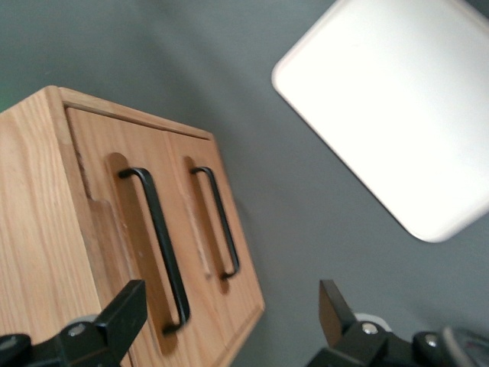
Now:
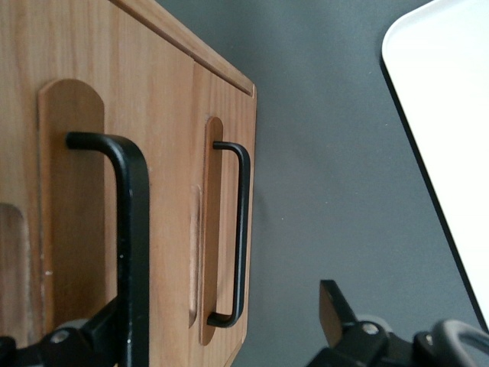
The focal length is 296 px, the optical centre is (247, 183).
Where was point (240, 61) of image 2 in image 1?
[198, 122]
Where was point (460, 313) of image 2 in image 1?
[391, 226]
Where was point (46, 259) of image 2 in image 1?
[123, 221]
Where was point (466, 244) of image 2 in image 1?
[374, 180]
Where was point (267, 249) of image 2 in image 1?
[257, 236]
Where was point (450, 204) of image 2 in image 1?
[354, 159]
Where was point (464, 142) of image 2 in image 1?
[345, 119]
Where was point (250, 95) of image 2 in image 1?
[209, 139]
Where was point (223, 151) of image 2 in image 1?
[199, 175]
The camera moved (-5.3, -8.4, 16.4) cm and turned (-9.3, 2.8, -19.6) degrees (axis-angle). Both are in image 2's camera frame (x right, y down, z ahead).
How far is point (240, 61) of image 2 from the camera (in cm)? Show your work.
Same point in image 1: (198, 122)
Lens distortion: small
Corrected for the turn = (198, 122) rotated by (9.3, -2.8, 19.6) degrees = (214, 53)
Shift in x = 214 - 240 = -26 px
Pixels from centre = 214 - 247 = -33 px
Depth = (focal length · move right - pixels from centre · move ahead) / shift = (296 · (-5.3) - (-33) · 16.4) / (-26) = (-1568.8 - (-541.2)) / (-26) = -1027.6 / (-26) = 39.5 cm
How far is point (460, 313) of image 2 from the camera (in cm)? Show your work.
Same point in image 1: (391, 226)
Lens distortion: small
Corrected for the turn = (391, 226) rotated by (9.3, -2.8, 19.6) degrees = (357, 220)
Shift in x = 357 - 460 = -103 px
Pixels from centre = 357 - 247 = 110 px
Depth = (focal length · move right - pixels from centre · move ahead) / shift = (296 · (-5.3) - 110 · 16.4) / (-103) = (-1568.8 - 1804) / (-103) = -3372.8 / (-103) = 32.7 cm
